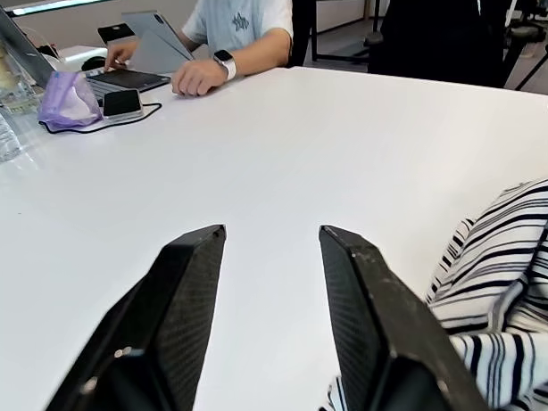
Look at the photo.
So is the purple cloth near (66,98) further from the camera than 100 cm, would you say?
Options: No | Yes
No
How far is the phone near (123,102) away from the spot at (214,197)?
Options: 93.9 cm | 44.3 cm
44.3 cm
quick q: the spot at (128,233) under 13 cm from the cam?
Options: No | Yes
No
